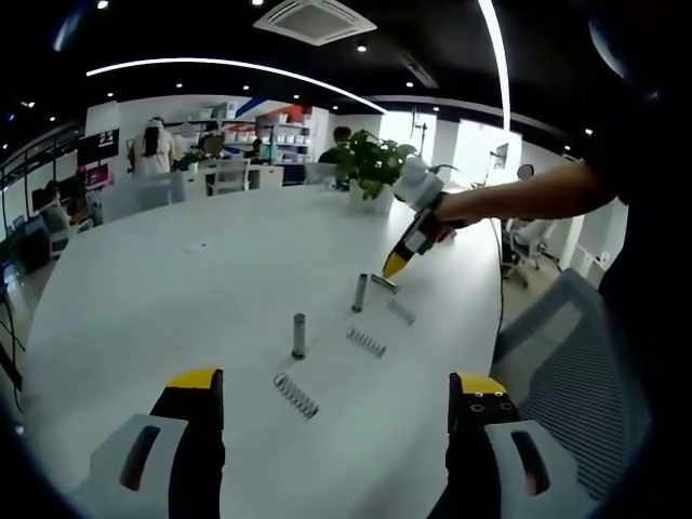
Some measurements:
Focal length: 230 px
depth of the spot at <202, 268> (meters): 0.376
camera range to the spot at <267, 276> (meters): 0.385
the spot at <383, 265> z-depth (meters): 0.479
